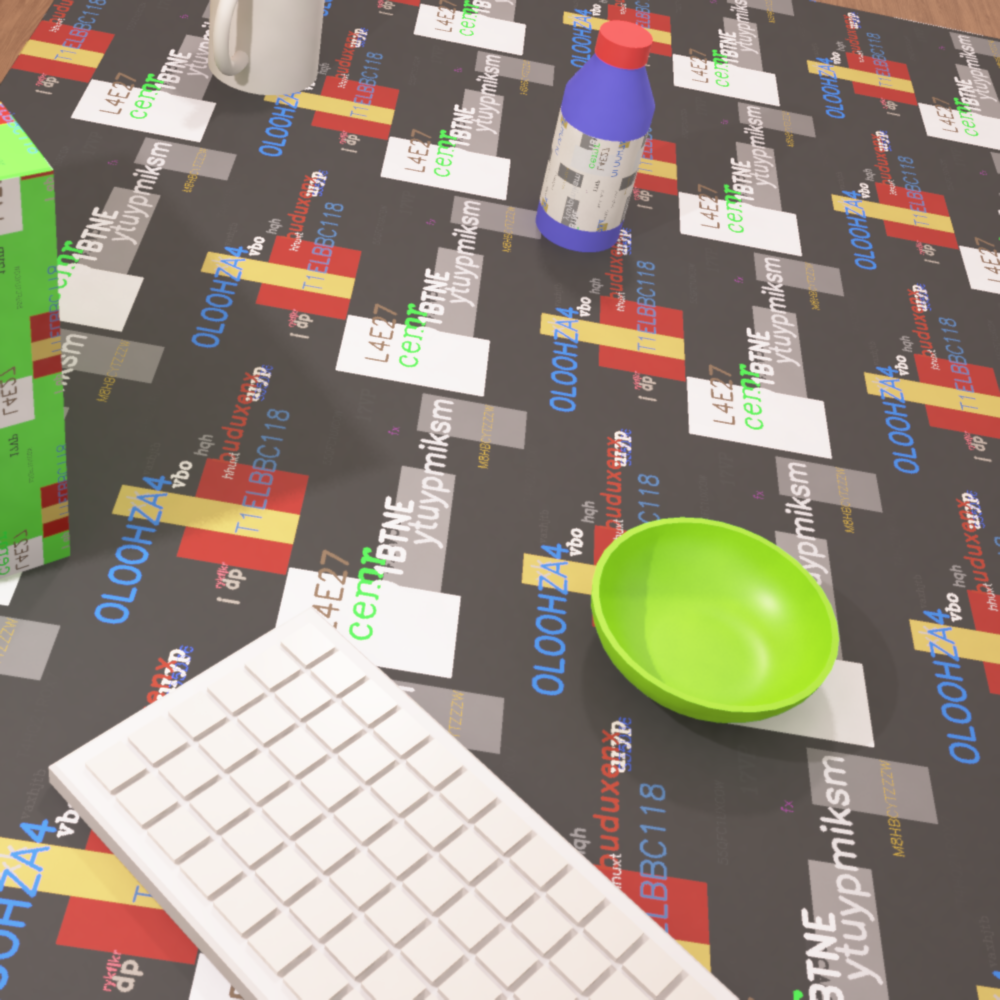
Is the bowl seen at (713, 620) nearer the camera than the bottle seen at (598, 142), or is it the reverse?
That would be the bowl.
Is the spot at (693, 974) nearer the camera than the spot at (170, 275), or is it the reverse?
That would be the spot at (693, 974).
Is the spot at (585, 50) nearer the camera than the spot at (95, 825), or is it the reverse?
That would be the spot at (95, 825).
